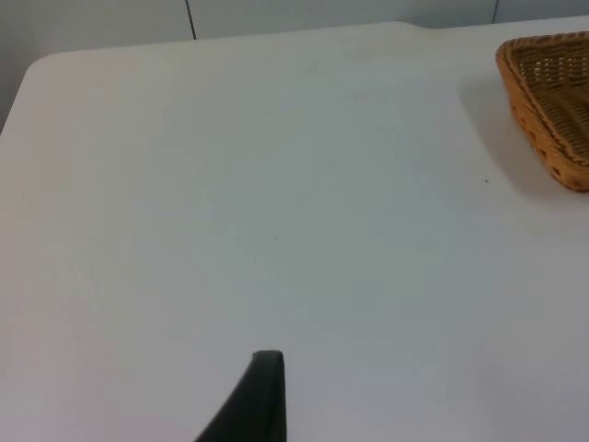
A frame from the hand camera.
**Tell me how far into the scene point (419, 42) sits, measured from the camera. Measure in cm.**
71.8

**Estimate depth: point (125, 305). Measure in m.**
0.479

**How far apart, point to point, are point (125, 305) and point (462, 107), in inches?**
16.2

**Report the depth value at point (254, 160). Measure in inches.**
23.3

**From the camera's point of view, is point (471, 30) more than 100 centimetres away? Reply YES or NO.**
NO.

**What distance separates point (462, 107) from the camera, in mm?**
628

